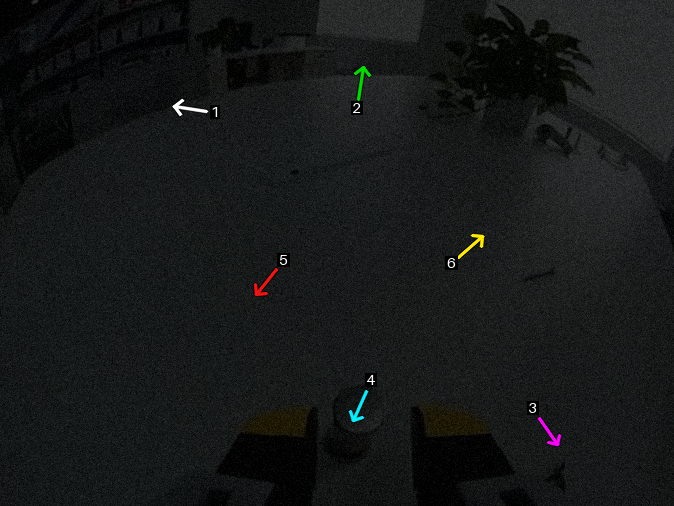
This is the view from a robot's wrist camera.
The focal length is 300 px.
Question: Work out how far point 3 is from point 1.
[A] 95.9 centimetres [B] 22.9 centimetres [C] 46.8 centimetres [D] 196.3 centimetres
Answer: A

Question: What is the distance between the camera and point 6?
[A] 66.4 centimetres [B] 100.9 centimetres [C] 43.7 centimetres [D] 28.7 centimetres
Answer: D

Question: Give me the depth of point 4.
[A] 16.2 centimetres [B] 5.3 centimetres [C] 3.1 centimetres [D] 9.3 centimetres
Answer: D

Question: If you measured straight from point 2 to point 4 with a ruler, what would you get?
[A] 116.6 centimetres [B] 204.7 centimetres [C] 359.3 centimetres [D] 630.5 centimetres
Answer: C

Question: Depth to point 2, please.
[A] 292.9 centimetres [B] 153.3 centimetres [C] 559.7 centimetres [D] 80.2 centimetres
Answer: A

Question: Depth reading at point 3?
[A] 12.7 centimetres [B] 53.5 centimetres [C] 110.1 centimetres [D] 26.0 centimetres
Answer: A

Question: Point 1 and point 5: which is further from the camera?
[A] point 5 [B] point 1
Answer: B

